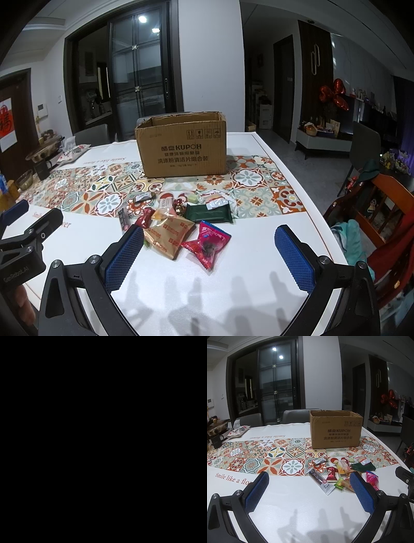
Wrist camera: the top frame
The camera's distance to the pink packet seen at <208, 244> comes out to 22.9 centimetres.
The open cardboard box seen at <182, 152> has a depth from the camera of 39.7 centimetres.
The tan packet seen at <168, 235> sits 23.4 centimetres from the camera.
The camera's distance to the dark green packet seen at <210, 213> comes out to 30.1 centimetres.
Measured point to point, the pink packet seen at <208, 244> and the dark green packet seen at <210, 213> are 8.0 centimetres apart.
